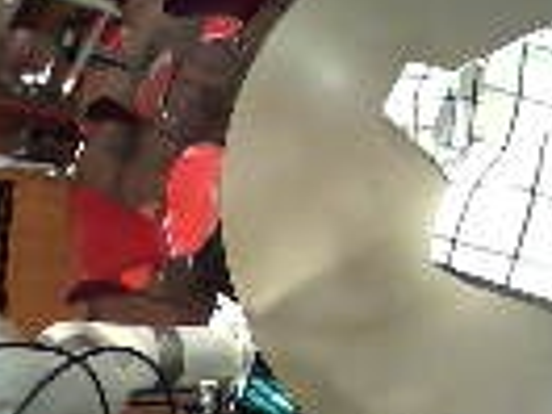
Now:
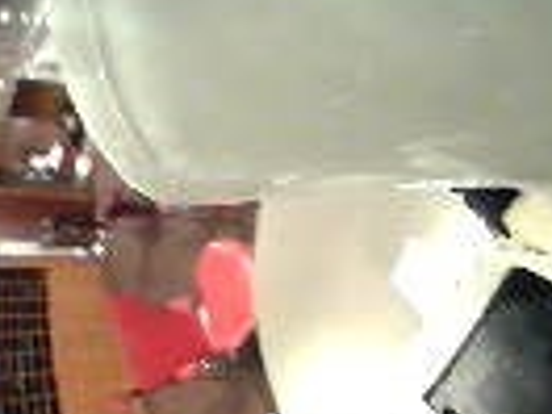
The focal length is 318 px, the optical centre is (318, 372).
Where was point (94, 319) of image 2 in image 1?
[54, 238]
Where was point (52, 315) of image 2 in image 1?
[12, 229]
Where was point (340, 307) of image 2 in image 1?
[315, 149]
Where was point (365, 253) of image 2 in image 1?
[351, 97]
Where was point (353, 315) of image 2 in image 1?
[327, 155]
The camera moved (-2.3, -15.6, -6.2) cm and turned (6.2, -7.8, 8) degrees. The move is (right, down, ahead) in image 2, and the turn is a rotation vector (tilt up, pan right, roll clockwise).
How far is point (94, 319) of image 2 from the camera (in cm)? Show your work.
Same point in image 1: (54, 238)
Lens distortion: too large to triangulate
Estimated depth ≈ 337.9 cm
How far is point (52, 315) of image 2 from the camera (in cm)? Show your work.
Same point in image 1: (12, 229)
Lens distortion: too large to triangulate
Estimated depth ≈ 300.7 cm
